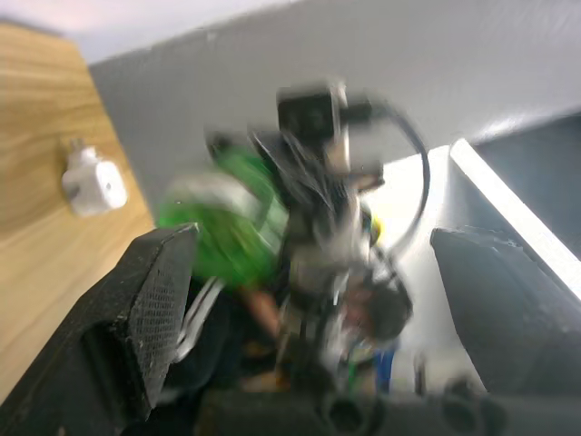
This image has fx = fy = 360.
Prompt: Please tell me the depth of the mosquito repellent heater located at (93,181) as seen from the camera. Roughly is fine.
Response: ~0.37 m

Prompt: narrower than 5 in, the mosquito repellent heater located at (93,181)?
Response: Yes

